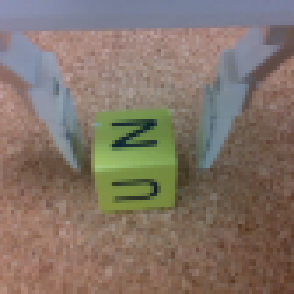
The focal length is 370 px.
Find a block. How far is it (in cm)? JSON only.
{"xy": [134, 159], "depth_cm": 15.3}
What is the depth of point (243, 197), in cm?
17.9
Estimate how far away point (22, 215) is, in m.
0.174
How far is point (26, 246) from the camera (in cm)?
16.4
